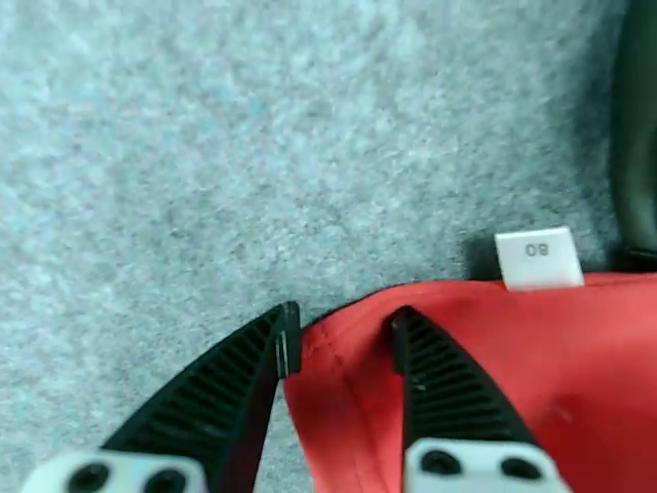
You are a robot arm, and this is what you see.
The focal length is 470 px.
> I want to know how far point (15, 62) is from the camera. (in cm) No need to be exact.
8 centimeters.
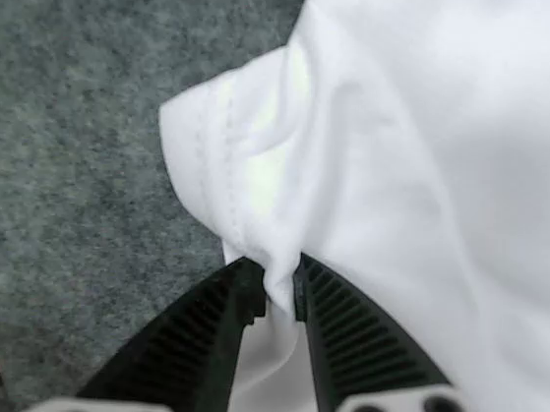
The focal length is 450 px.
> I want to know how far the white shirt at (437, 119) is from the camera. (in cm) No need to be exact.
10 centimeters.
